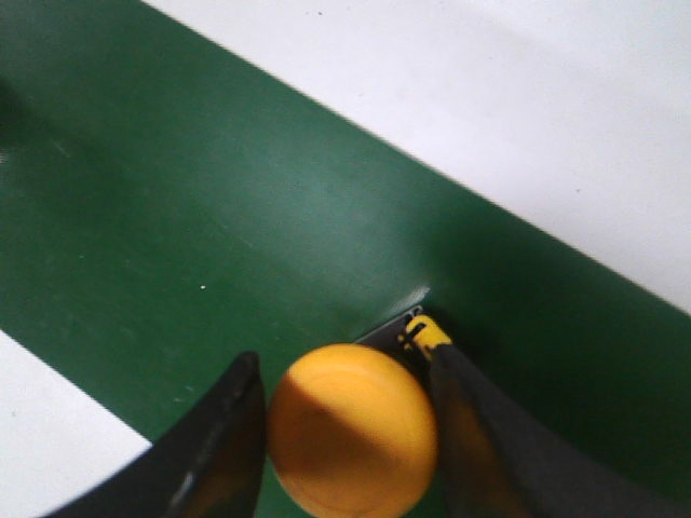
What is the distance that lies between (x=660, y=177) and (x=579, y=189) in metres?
0.03

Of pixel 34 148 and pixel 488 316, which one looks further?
pixel 34 148

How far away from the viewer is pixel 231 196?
0.20m

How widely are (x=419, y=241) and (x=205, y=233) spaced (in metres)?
0.08

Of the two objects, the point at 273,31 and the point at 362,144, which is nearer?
the point at 362,144

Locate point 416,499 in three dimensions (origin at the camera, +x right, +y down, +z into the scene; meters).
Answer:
(0.013, 0.048, 0.102)

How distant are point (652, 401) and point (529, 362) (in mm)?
39

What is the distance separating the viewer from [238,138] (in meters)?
0.20

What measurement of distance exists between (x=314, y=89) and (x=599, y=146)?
0.13 meters

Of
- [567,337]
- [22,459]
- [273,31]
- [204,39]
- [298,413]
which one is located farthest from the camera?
[22,459]

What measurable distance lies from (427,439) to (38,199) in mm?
197

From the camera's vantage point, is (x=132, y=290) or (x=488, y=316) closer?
(x=488, y=316)

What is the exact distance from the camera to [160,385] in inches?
8.37

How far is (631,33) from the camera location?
23.5 cm

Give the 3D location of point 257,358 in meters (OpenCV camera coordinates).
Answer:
(-0.019, 0.023, 0.111)

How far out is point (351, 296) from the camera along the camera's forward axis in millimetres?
193

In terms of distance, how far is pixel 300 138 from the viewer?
0.20 m

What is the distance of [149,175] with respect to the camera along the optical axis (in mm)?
211

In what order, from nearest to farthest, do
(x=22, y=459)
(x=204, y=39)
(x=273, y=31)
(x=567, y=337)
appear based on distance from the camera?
1. (x=567, y=337)
2. (x=204, y=39)
3. (x=273, y=31)
4. (x=22, y=459)

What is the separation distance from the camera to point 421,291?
18.7cm

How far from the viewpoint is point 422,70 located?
0.788ft

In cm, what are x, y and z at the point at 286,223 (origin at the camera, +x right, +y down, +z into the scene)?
(-2.4, -0.9, 19.8)

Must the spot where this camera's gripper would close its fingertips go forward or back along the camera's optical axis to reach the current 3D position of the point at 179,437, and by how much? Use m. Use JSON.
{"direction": "back", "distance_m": 0.037}

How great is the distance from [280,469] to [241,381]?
2.2 centimetres

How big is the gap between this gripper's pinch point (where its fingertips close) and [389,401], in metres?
0.02

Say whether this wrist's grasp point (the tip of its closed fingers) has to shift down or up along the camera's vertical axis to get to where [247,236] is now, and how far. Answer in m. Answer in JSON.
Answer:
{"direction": "up", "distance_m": 0.036}

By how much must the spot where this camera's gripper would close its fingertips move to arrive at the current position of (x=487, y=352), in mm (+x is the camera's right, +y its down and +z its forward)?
(47, 4, 66)
